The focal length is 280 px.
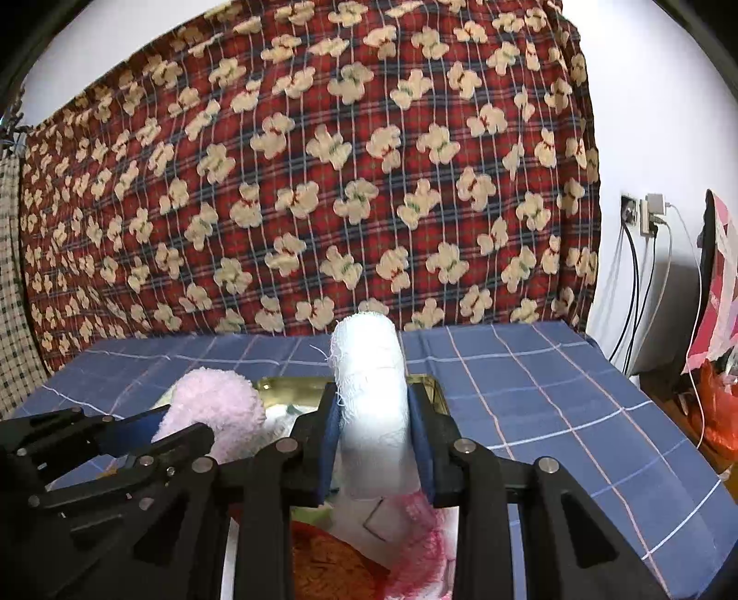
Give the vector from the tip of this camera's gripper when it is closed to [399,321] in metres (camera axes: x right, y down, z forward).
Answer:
(0.049, -0.029, 0.395)

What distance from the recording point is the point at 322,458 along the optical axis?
7.5cm

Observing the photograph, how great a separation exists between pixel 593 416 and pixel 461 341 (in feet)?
0.839

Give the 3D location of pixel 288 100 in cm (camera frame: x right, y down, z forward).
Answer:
(-13.5, -34.9, 34.1)

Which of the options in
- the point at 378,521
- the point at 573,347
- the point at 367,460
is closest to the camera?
the point at 367,460

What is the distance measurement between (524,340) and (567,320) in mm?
149

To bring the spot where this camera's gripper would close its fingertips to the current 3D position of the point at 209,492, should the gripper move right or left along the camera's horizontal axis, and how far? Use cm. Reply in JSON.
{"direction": "left", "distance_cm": 4.3}

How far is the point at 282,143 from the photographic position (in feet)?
1.228

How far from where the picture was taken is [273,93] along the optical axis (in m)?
0.336

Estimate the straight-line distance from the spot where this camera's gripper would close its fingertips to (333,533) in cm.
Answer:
12.3

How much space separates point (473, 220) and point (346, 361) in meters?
0.421

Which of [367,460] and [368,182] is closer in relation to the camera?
[367,460]

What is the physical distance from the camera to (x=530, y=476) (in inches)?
2.54

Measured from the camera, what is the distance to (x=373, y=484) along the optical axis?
0.096m

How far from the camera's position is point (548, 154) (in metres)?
0.395

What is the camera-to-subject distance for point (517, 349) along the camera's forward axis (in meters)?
0.427

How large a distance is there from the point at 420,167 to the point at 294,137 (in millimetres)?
211

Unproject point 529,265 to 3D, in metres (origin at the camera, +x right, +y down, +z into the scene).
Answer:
(0.299, -0.100, 0.475)

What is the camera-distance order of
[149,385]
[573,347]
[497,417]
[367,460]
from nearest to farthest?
[367,460]
[497,417]
[149,385]
[573,347]

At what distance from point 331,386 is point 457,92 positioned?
512 millimetres

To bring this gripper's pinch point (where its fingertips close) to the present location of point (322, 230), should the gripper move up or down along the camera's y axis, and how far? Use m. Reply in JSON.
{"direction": "up", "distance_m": 0.181}

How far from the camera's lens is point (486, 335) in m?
0.479

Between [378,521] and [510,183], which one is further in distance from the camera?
[510,183]

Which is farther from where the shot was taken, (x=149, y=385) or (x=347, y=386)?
(x=149, y=385)

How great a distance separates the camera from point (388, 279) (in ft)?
1.615

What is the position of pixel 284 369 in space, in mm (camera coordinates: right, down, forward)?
(-132, 78, 406)

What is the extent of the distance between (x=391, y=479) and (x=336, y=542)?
7.8cm
